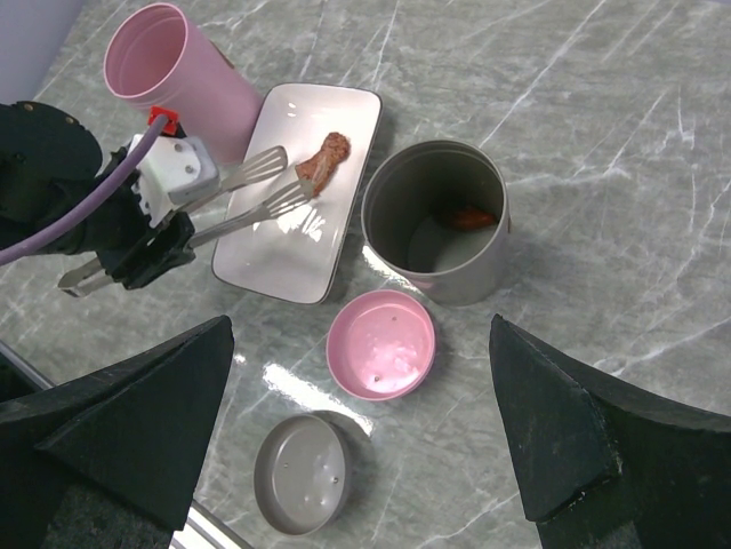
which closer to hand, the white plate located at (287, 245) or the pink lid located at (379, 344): The pink lid
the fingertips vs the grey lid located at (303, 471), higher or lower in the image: Higher
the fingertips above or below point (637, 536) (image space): Above
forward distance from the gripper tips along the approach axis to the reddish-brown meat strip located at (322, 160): 13.1 in
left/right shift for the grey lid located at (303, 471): Left: 2.7 in
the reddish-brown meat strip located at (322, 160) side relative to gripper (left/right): Left
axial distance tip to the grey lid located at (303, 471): 2.2 in
